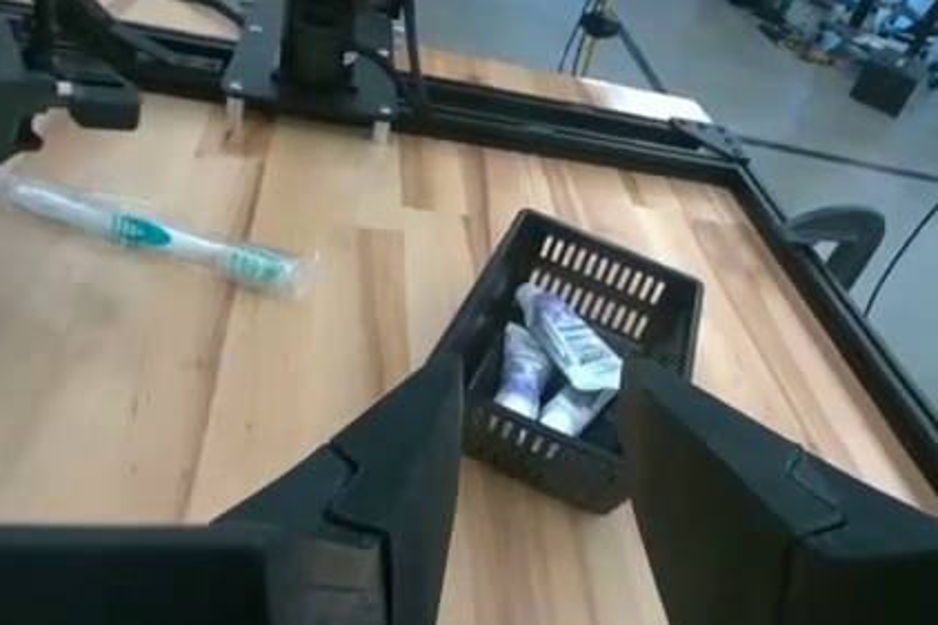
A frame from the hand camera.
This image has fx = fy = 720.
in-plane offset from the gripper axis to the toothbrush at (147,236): 19.7 cm to the left and 7.1 cm down
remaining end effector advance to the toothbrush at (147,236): 27.6 cm
